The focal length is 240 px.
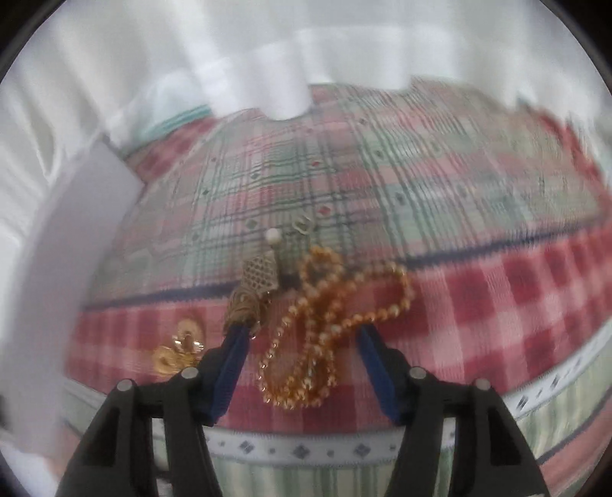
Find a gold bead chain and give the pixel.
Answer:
(325, 324)

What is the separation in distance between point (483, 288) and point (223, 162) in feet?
0.860

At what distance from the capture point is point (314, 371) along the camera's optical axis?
118 millimetres

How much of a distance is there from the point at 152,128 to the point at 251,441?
49.8 centimetres

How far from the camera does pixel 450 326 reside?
11.5 cm

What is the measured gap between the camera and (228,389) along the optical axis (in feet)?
0.244

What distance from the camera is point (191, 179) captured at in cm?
23.2

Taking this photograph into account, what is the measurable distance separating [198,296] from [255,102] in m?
0.252

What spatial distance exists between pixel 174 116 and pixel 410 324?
1.555ft

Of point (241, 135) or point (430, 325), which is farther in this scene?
point (241, 135)

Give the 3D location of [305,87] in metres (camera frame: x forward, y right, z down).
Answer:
(0.196, 0.004, -0.185)

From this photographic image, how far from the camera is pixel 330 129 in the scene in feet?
0.700

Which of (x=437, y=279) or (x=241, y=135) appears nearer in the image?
(x=437, y=279)

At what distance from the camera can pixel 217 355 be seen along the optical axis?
8.4cm

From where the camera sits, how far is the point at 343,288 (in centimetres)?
13.9

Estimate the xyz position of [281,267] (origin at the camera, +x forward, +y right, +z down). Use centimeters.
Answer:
(15.7, -1.4, 0.2)

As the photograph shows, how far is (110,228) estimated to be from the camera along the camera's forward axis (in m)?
0.210

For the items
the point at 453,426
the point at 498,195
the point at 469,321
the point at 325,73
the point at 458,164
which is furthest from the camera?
the point at 325,73
